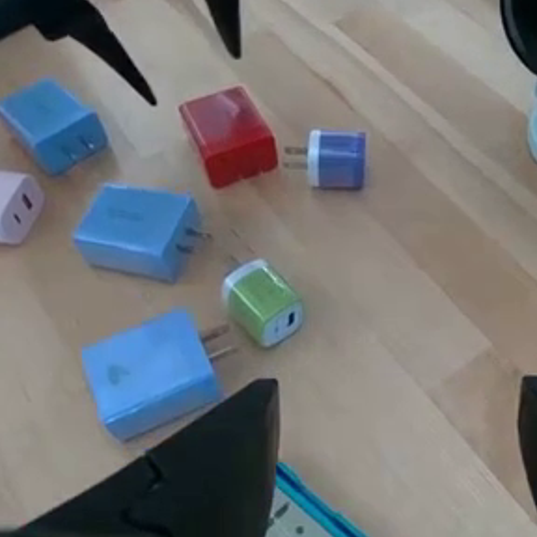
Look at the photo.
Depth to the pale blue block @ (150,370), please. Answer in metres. 0.288
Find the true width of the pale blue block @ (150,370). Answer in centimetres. 5.5
